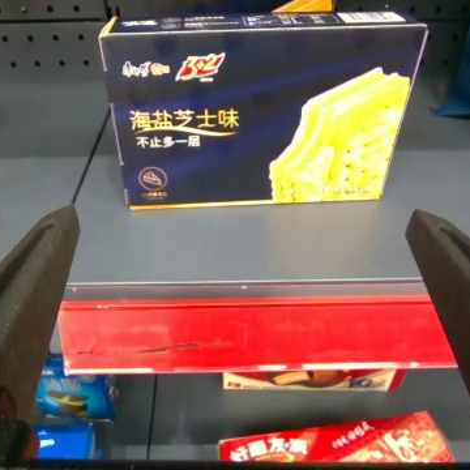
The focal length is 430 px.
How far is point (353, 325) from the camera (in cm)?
22.4
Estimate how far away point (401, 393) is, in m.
0.622
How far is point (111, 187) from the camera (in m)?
0.300
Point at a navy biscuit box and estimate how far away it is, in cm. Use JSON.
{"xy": [260, 98], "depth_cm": 23.9}
